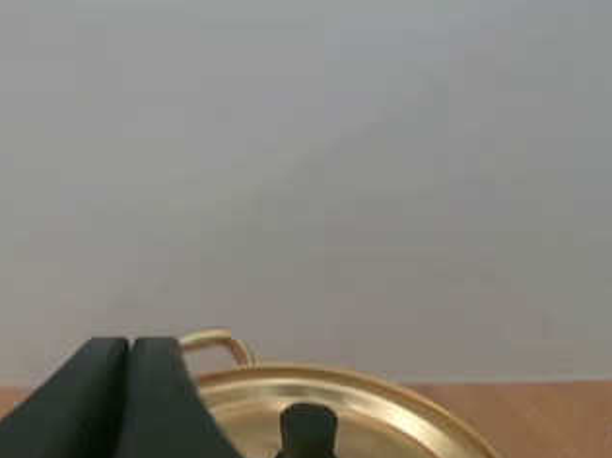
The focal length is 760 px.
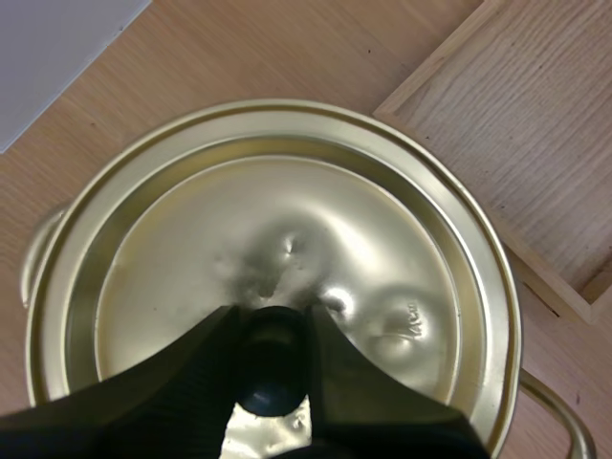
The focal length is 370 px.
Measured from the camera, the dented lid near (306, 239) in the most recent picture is 140 mm away.
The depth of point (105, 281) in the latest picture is 139 mm.
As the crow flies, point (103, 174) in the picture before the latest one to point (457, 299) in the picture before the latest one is 245 mm.
